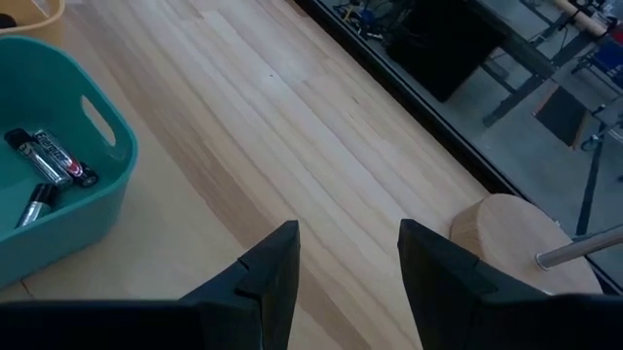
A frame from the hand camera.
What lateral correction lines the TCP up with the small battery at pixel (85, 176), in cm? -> Left by 14.3 cm
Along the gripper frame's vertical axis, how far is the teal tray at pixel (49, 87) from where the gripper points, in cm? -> Up by 4.1 cm
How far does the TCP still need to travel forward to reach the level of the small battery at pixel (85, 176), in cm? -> ~7.6 cm
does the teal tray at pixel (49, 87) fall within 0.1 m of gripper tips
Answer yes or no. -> No
